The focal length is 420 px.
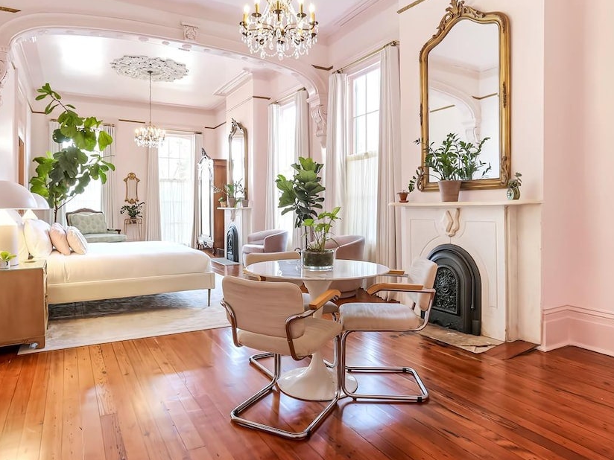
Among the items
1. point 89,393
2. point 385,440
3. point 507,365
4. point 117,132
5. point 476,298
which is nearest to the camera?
point 385,440

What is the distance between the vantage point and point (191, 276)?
4.81 metres

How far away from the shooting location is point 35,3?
4.29 metres

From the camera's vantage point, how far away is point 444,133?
4.12 metres

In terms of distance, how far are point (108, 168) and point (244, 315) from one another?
5.44m

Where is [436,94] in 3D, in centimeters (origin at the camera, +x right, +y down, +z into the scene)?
(127, -135, 419)

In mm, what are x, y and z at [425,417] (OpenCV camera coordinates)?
(639, 1019, 2383)

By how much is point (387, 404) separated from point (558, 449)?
0.84 meters

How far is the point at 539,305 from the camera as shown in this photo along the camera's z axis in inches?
136

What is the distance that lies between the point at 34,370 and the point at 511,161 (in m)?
4.04

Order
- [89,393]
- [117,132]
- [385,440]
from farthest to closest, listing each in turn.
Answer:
[117,132]
[89,393]
[385,440]

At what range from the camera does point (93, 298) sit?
4.29 metres

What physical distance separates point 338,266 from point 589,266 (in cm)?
211

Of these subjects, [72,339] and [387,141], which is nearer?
[72,339]

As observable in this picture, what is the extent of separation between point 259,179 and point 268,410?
5865mm

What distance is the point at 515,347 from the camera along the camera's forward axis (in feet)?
11.3

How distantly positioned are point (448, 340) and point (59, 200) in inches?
238

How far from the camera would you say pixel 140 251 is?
4667 millimetres

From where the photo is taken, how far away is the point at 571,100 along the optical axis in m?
3.48

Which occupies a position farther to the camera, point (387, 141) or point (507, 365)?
point (387, 141)

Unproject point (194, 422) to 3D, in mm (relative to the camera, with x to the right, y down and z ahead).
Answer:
(-606, 1031, 2294)

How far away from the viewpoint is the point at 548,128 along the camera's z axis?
11.1ft

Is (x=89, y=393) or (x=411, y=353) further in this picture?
(x=411, y=353)
